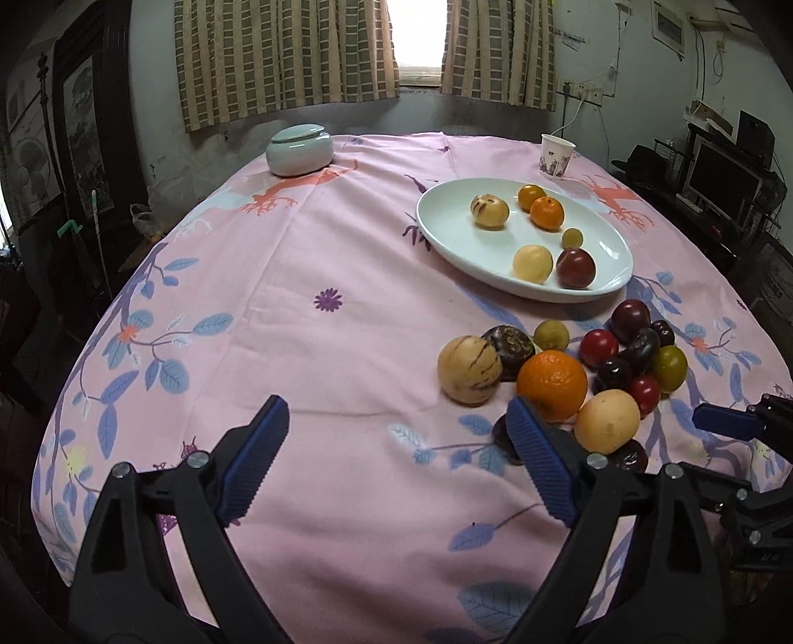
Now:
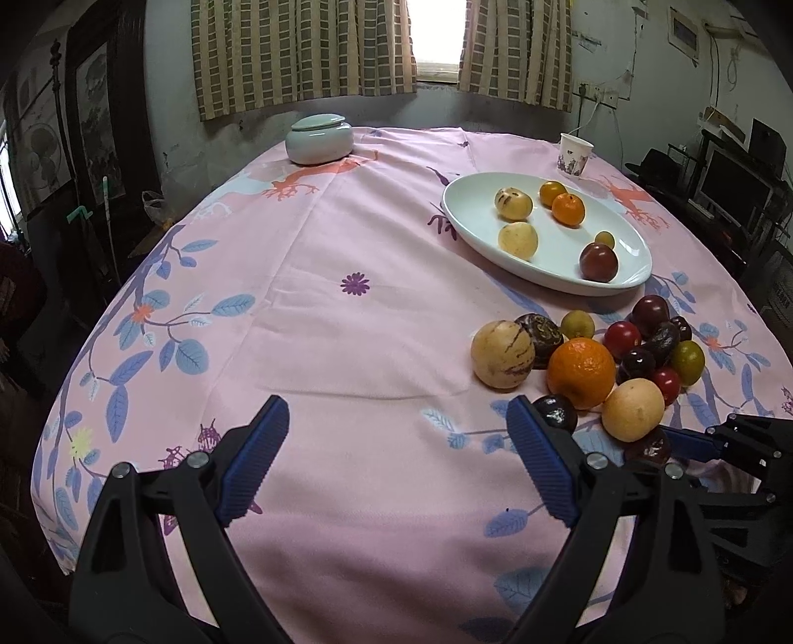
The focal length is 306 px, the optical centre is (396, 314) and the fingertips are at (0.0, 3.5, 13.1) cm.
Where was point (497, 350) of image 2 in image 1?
[461, 367]
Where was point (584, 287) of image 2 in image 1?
[559, 295]
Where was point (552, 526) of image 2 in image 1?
[518, 541]
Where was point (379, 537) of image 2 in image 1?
[348, 549]
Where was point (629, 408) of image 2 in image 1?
[599, 424]
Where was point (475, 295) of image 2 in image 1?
[448, 307]
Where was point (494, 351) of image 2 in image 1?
[458, 369]
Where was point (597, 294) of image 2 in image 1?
[574, 300]
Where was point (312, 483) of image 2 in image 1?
[287, 497]
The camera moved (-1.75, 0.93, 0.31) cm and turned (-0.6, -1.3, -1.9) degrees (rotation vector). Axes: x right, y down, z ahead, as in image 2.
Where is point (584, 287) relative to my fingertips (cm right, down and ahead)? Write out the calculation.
In image 1: (559, 295)
Lens distortion: too large to triangulate
Estimated depth ≈ 21.8 cm
Right of the camera ≈ 15.6 cm
Down from the camera ≈ -2.2 cm
Offset = (right, down, depth) - fingertips = (15.6, -2.2, 21.8) - (0.0, 3.5, 13.1) = (15.6, -5.7, 8.7) cm
Would closing now pinch that exact spot? no
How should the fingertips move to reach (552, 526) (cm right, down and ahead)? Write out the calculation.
In image 1: (518, 541)
Lens distortion: too large to triangulate
Estimated depth ≈ 11.3 cm
Right of the camera ≈ 8.0 cm
Down from the camera ≈ 10.9 cm
Offset = (right, down, depth) - fingertips = (8.0, 10.9, 11.3) - (0.0, 3.5, 13.1) = (8.0, 7.4, -1.8) cm
Would closing now pinch that exact spot? no
